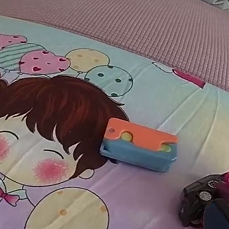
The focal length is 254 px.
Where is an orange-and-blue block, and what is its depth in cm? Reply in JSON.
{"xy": [140, 145], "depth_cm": 22.0}
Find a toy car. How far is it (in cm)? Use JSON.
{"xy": [199, 201], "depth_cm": 17.7}
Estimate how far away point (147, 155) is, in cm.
21.7
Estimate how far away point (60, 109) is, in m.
0.26
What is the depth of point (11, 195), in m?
0.20
